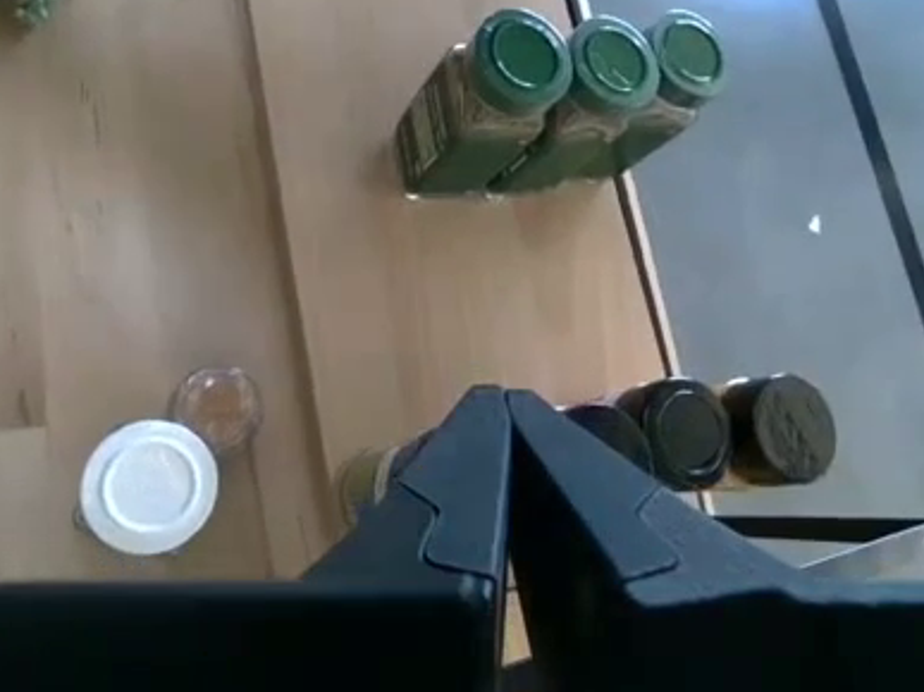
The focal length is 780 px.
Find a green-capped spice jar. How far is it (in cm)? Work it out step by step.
Location: (473, 120)
Edge pixels: (434, 67), (524, 149)
Size in pixels = sqrt((524 - 434)^2 + (149 - 67)^2) = 122 px
Real size: about 5.3 cm
Depth = focal length * real size / size in pixels = 780 * 5.3 / 122 = 33.9 cm
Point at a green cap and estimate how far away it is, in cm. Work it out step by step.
Location: (521, 65)
Edge pixels: (471, 62), (567, 62)
Size in pixels = 567 - 471 = 96 px
Real size: about 4.1 cm
Depth = focal length * real size / size in pixels = 780 * 4.1 / 96 = 33.3 cm
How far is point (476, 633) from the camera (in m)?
0.035
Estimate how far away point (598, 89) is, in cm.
32.5
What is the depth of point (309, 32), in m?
0.405
